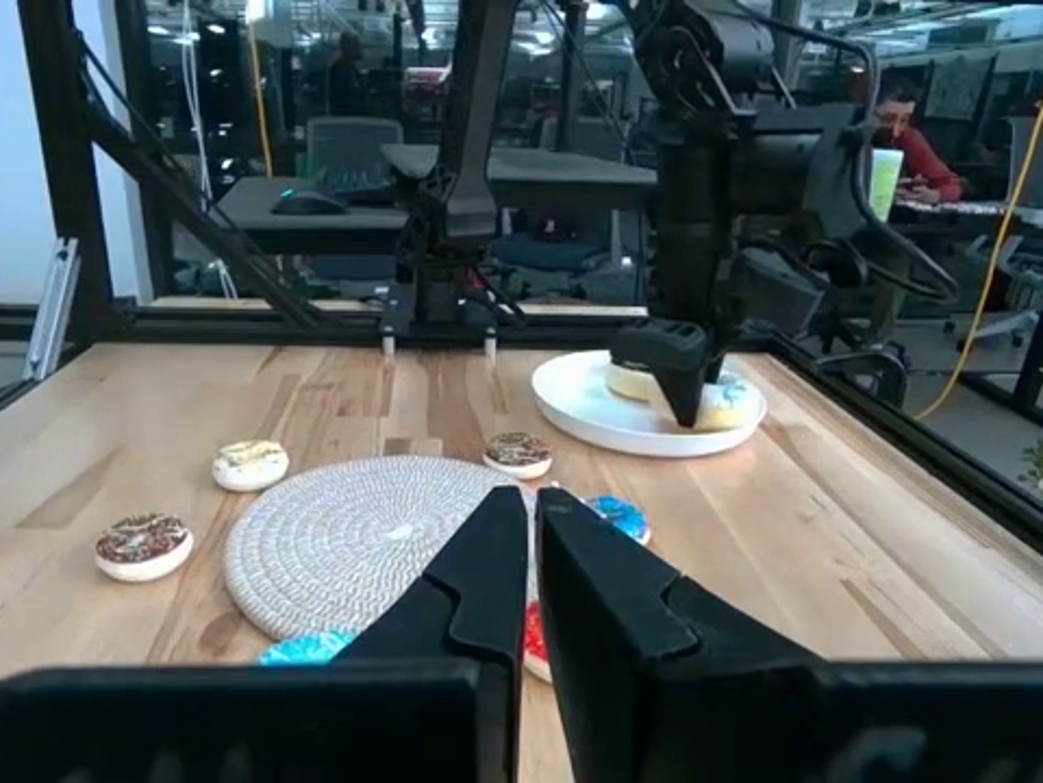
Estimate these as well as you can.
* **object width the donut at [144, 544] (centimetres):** 4.9
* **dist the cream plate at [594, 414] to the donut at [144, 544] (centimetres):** 33.8
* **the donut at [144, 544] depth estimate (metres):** 0.381
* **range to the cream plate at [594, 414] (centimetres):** 56.5
